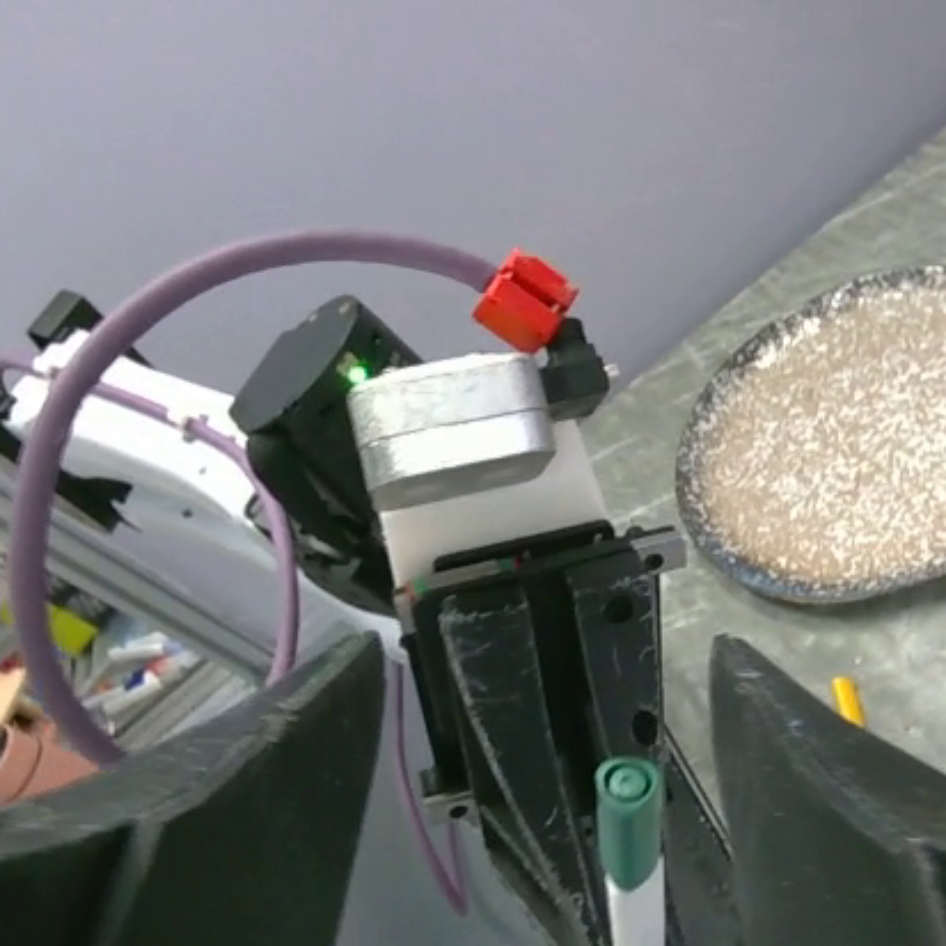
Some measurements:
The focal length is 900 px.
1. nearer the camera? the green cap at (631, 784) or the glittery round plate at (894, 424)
The green cap
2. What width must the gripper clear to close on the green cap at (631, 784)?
12 mm
